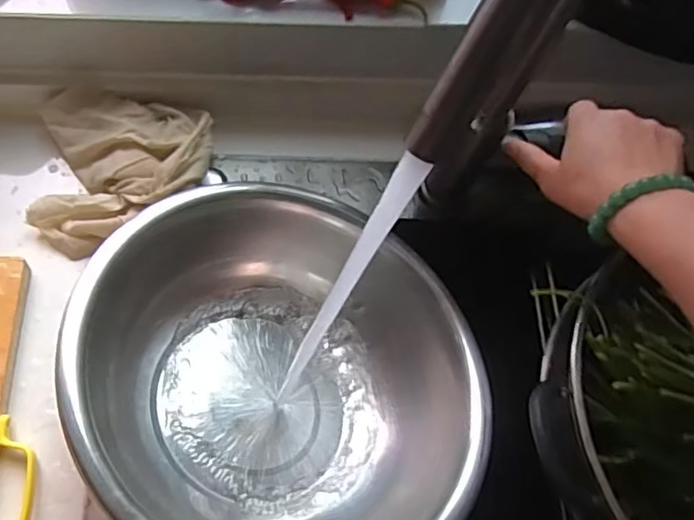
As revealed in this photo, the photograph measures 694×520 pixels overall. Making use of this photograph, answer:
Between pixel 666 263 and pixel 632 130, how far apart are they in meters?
0.115

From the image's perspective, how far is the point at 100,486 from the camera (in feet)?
1.100

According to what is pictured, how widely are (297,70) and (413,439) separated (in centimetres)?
44.0

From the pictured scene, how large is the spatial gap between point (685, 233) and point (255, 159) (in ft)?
1.229

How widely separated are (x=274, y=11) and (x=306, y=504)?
1.452ft

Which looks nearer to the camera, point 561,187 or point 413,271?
point 561,187

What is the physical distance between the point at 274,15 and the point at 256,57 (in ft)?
0.498

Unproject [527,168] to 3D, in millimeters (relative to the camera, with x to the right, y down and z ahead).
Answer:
(140, -73, 508)

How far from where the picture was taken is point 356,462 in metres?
0.527

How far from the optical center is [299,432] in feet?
1.744

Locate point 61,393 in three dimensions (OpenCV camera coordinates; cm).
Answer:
(-19.6, 9.1, 36.4)

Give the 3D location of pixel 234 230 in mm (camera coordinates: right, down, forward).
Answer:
(-99, -25, 489)

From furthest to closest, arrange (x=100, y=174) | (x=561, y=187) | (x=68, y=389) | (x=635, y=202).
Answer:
(x=100, y=174), (x=561, y=187), (x=635, y=202), (x=68, y=389)

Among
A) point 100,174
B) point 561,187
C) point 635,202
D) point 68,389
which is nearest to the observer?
point 68,389

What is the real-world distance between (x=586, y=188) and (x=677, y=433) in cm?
20.6

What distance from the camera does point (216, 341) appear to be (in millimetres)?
546

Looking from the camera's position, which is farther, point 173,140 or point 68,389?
point 173,140

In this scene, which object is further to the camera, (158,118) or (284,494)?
(158,118)

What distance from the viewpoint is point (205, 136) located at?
548 millimetres

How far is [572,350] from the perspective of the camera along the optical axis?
19.19 inches

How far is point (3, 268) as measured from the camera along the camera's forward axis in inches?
19.07

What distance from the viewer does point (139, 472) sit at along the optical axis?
1.357 ft

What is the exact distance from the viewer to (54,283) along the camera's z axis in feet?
1.637
